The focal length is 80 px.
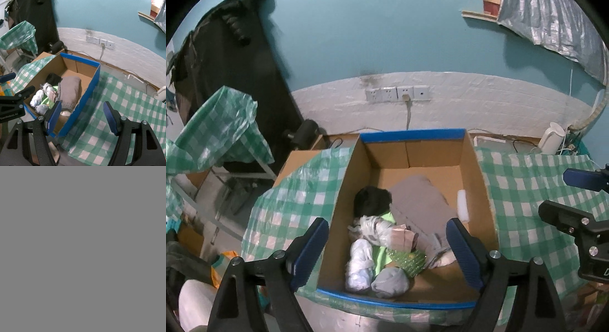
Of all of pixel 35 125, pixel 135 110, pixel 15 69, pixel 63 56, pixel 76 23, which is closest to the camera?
pixel 35 125

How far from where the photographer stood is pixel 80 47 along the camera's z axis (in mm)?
996

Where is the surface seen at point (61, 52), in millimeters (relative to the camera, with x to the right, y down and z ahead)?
(-311, -448, 1054)

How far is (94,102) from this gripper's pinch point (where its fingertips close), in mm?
200

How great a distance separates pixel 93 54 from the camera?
97.0 cm

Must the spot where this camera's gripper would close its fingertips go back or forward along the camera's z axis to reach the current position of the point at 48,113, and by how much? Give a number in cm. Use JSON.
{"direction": "back", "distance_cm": 4.8}

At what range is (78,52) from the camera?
1085 mm

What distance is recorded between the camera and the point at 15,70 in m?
1.043

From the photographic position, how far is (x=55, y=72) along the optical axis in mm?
404

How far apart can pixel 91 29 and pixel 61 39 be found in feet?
1.805

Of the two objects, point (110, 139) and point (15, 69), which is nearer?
point (110, 139)

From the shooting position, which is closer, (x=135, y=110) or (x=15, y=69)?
(x=135, y=110)

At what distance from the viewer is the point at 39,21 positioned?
2.068 feet

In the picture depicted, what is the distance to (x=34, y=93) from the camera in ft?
1.016

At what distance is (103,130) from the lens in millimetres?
257

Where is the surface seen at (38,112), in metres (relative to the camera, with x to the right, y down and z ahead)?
(-0.174, 0.115, 0.260)

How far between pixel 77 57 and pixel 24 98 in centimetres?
28.2

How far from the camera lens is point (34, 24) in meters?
0.595

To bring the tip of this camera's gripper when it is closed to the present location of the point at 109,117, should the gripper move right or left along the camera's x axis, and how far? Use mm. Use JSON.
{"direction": "right", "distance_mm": 32}

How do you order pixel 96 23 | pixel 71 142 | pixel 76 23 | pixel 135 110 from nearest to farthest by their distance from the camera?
pixel 71 142
pixel 135 110
pixel 96 23
pixel 76 23

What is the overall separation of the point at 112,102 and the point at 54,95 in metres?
0.243

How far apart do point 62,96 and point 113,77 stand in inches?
10.14

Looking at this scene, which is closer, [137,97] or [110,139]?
[110,139]

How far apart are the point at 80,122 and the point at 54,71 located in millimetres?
283

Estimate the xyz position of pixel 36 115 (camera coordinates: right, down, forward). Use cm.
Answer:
(-17.5, 12.3, 24.5)

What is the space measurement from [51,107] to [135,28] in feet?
2.758

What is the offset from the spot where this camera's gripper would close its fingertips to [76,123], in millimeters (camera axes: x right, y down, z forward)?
(-24, 117, 140)
